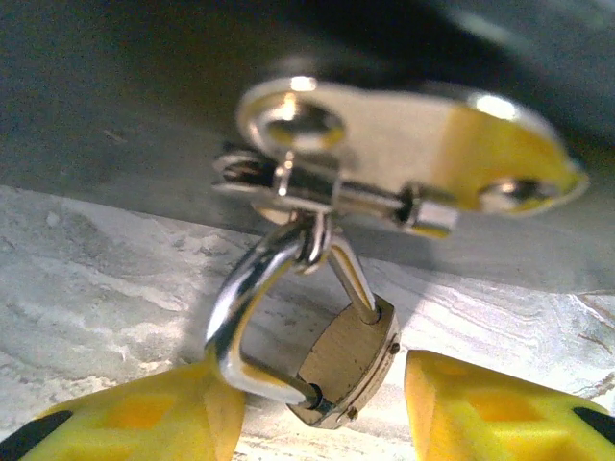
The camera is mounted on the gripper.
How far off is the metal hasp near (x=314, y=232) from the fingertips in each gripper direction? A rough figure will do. Approximately 0 cm to the left, 5 cm up and 2 cm back.
